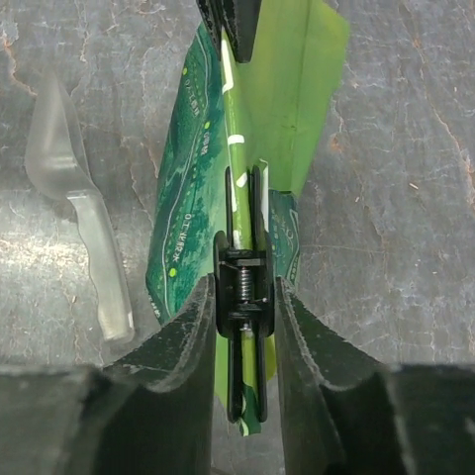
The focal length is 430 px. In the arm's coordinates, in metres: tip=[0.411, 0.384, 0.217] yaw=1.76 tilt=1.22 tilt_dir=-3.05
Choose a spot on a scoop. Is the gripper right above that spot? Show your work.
Scoop: at (55, 155)
Going straight down, the gripper lands at: (247, 288)
Error right in the image ≈ -0.104 m
Error up in the image ≈ 0.125 m
Image right, in the arm's axes = (cos(yaw), sin(yaw)) = (cos(1.76), sin(1.76)) = (-0.188, 0.982)
Image up, in the arm's axes = (-sin(yaw), cos(yaw)) = (-0.982, -0.188)
Move = error right × image right + error up × image up = -0.104 × (-0.188, 0.982) + 0.125 × (-0.982, -0.188) = (-0.103, -0.126) m
Target = tip + move = (0.411, 0.384) + (-0.103, -0.126) = (0.308, 0.258) m
Length of the move = √((-0.103)² + (-0.126)²) = 0.163 m
Lined up (within 0.02 m)? 0.163 ≥ 0.02, so no
